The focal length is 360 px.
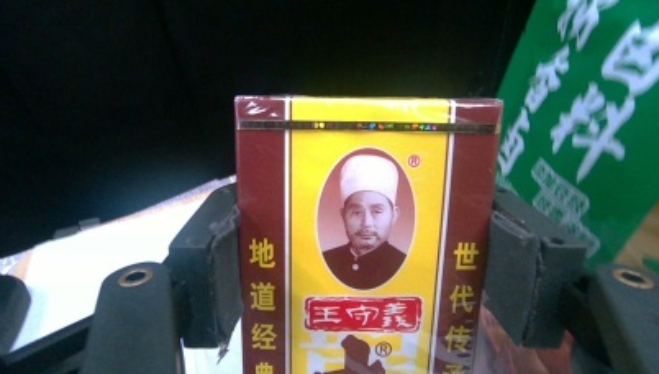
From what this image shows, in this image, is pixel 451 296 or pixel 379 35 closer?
pixel 451 296

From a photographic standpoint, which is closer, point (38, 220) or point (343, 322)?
point (343, 322)

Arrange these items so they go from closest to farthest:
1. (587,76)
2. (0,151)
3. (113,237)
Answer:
(587,76)
(113,237)
(0,151)

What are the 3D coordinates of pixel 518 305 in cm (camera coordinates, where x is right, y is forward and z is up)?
(3.9, 7.3, -2.4)

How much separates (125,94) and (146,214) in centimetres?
77.4

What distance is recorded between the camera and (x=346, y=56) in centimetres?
117.5

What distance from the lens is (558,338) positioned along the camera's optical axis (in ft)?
0.234

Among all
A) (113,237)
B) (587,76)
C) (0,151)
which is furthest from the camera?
(0,151)

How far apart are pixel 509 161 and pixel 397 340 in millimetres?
98

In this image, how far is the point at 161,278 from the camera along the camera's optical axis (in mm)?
65

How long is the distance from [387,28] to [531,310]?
1.241 m

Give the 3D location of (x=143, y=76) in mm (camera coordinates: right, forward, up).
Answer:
(-504, 952, 300)

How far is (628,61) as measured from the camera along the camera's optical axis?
0.100 metres

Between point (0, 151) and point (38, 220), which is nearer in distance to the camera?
point (0, 151)

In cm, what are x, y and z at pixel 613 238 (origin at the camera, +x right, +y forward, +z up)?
(8.0, 10.0, -1.4)

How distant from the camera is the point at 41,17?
784 millimetres

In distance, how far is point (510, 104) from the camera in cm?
15.7

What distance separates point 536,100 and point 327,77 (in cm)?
110.7

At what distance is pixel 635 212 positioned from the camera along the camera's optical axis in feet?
0.307

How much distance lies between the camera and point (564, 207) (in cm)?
11.6

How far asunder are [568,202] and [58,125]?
1.137 metres

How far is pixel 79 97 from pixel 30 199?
34.4 cm

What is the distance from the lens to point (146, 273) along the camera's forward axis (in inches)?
2.61
